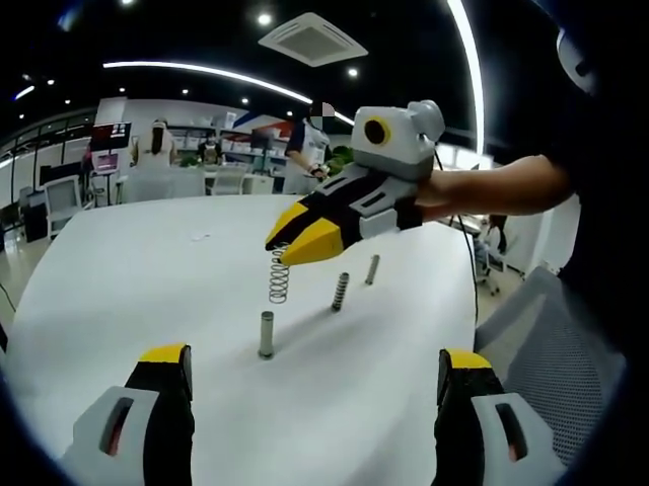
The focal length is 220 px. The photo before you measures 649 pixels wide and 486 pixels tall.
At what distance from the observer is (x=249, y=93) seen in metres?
4.056

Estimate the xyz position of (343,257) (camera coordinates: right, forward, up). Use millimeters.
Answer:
(53, 510, -15)

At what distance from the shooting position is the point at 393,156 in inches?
6.58

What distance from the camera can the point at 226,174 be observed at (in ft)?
8.754

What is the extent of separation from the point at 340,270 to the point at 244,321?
238 mm

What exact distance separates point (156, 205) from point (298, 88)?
4699mm

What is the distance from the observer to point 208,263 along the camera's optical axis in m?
0.360

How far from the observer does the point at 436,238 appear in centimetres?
97.9

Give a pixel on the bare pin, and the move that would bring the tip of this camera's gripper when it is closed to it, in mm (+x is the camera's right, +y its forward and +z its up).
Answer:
(267, 335), offset (-54, 73, -22)

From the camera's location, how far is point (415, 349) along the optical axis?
0.793 feet

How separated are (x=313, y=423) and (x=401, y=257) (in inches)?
20.50

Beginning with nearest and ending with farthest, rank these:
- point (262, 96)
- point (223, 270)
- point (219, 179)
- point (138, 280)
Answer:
point (138, 280)
point (223, 270)
point (219, 179)
point (262, 96)

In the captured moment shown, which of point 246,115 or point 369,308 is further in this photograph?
point 246,115

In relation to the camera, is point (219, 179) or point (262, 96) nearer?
point (219, 179)

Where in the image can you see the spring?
(278, 275)

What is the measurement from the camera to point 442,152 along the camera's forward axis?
165.02 inches

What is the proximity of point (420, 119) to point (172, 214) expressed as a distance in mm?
758

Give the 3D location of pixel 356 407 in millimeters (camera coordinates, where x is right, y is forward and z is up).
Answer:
(33, 157, -144)

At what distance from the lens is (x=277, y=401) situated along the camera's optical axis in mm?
153
